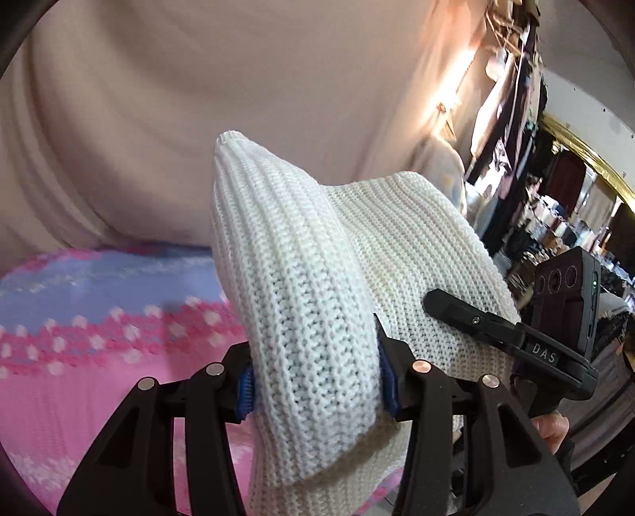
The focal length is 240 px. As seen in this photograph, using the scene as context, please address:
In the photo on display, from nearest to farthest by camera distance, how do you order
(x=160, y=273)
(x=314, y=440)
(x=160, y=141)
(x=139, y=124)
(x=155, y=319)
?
1. (x=314, y=440)
2. (x=139, y=124)
3. (x=160, y=141)
4. (x=155, y=319)
5. (x=160, y=273)

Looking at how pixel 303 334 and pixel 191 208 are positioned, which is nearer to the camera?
pixel 303 334

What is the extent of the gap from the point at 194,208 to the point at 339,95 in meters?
0.449

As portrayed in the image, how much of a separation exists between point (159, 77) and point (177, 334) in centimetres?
51.1

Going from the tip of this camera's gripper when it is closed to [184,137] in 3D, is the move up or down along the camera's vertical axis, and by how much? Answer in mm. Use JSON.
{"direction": "up", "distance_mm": 275}

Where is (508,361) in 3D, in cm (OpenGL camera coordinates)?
(13.1, -6.9, -11.5)

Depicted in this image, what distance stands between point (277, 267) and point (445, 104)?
3.311ft

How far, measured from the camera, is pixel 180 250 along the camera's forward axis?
0.661m

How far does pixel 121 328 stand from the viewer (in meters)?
0.395

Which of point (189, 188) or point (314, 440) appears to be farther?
point (189, 188)

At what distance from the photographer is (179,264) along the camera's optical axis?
61.0cm

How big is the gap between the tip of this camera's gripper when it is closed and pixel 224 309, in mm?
496

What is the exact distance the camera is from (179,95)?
30.5 cm

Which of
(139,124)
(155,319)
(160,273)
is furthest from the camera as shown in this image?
(160,273)

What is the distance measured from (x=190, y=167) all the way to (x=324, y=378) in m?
0.517

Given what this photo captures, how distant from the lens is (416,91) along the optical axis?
601 millimetres

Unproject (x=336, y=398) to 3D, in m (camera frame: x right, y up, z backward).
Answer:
(0.008, -0.053, -0.082)

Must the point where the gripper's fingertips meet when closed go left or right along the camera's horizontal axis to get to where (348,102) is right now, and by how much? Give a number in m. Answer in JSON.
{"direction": "right", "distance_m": 0.087}

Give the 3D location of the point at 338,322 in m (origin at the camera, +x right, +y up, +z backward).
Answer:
(0.009, -0.025, -0.095)

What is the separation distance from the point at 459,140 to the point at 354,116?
0.787m

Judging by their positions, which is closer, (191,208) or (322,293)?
(322,293)

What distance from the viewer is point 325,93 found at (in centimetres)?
47.7

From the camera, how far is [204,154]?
0.444m

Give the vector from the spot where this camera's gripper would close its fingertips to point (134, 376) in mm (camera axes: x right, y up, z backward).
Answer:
(-357, -196, -209)

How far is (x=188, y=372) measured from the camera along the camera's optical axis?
0.406m

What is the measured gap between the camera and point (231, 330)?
0.528 meters

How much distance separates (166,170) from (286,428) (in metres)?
0.524
